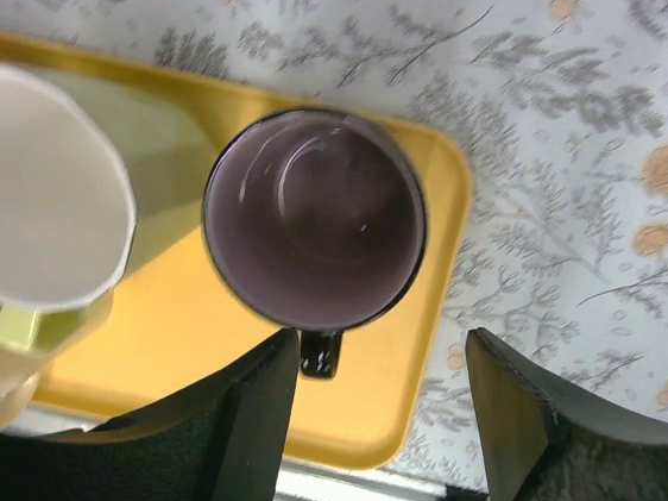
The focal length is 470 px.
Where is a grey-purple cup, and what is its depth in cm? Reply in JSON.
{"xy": [315, 224], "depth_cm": 25.9}
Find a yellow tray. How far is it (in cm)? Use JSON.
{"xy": [175, 327], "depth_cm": 29.3}
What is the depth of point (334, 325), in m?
0.19
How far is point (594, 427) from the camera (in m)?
0.07
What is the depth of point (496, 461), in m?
0.12
